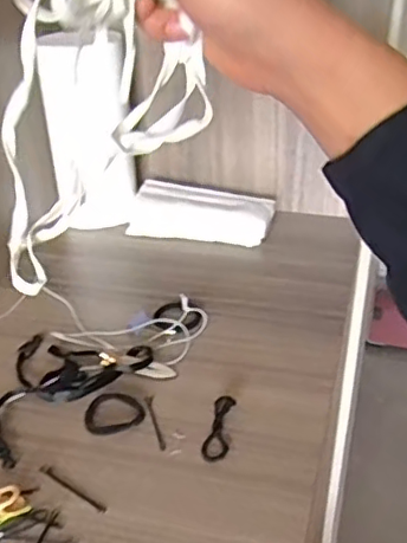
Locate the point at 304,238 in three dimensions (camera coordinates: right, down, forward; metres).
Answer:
(0.096, -0.030, 0.652)

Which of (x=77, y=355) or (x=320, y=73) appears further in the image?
(x=77, y=355)

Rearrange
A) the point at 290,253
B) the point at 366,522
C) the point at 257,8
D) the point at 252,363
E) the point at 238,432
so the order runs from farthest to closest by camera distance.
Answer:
the point at 366,522 → the point at 290,253 → the point at 252,363 → the point at 238,432 → the point at 257,8

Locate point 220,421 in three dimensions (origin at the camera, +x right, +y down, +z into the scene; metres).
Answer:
(0.011, 0.098, 0.436)

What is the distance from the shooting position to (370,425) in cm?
138.0

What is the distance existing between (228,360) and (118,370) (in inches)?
3.18

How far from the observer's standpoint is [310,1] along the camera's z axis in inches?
14.30

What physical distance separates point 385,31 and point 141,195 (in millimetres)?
260

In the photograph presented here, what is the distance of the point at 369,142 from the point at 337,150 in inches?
0.89

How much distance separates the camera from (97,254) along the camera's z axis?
63.7cm

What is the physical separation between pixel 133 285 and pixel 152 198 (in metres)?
0.12

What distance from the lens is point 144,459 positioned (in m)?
0.41

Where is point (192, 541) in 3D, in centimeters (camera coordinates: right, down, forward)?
(-0.6, 14.7, 35.8)

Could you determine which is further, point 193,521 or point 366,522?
point 366,522

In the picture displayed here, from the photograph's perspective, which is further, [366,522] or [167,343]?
[366,522]

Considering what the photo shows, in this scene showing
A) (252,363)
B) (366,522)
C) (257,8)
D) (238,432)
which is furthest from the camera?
(366,522)

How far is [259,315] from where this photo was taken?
548 millimetres

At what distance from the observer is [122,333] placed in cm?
52.1

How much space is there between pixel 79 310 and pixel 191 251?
13.2 centimetres

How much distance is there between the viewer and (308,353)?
50.2 centimetres

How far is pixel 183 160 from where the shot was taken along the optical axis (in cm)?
70.2

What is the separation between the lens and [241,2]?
0.36 meters

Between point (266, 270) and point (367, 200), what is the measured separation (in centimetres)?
23.8
